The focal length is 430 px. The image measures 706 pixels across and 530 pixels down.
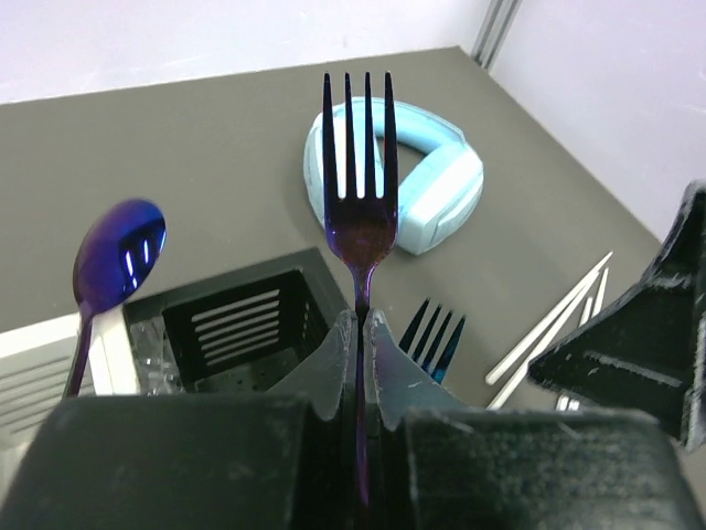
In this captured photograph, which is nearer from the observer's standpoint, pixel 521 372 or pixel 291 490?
pixel 291 490

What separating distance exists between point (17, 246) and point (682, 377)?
463 millimetres

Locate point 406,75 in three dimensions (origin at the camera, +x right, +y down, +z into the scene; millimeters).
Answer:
(69, -272, 615)

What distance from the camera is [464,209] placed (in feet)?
1.266

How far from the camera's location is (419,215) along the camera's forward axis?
14.10 inches

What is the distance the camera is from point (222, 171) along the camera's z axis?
44.9cm

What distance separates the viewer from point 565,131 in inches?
24.92

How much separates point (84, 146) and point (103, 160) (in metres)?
0.030

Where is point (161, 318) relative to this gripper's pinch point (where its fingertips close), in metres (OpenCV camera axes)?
(-0.097, 0.007, 0.061)

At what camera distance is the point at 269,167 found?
465mm

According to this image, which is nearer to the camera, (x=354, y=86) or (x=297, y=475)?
(x=297, y=475)

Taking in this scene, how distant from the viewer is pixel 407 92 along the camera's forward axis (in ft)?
1.939

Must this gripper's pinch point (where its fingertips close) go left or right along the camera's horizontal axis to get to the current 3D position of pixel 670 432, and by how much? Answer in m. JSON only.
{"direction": "right", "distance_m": 0.122}

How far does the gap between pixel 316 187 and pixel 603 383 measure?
0.273 meters

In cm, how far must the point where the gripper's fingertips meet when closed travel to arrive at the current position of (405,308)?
24.6

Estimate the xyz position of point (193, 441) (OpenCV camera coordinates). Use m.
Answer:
(-0.012, 0.013, 0.032)

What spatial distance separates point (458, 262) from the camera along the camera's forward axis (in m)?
0.432

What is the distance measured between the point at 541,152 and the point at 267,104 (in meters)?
0.357

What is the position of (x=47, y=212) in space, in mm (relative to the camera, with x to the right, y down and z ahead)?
(-281, -48, 385)

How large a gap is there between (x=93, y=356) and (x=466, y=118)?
524 millimetres

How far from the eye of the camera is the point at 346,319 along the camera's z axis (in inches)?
5.20

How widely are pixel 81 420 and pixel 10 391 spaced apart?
0.239 m

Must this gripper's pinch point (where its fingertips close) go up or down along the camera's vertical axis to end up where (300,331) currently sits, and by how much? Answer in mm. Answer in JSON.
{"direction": "down", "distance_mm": 25}

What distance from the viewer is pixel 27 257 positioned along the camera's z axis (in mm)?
357

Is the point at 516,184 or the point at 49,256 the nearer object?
the point at 49,256

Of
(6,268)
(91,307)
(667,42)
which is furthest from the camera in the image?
(667,42)

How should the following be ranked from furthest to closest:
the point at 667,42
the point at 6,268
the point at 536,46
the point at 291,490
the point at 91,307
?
the point at 536,46, the point at 667,42, the point at 6,268, the point at 91,307, the point at 291,490
